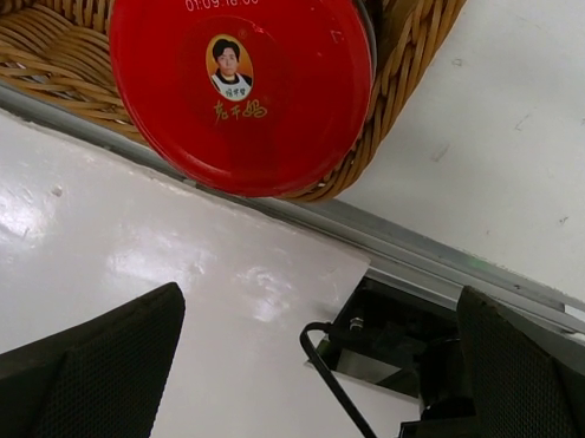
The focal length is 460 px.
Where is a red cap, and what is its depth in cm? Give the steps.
Position in the image: (241, 58)
Edges: (115, 74), (372, 74)
Size in pixels = 372 − 115 = 257 px
Physical size ≈ 6.4 cm
Distance = focal length × physical size / size in pixels = 460 × 6.4 / 257 = 11.5 cm
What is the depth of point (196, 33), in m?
0.107
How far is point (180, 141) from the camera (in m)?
0.122
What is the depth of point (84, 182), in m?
0.307
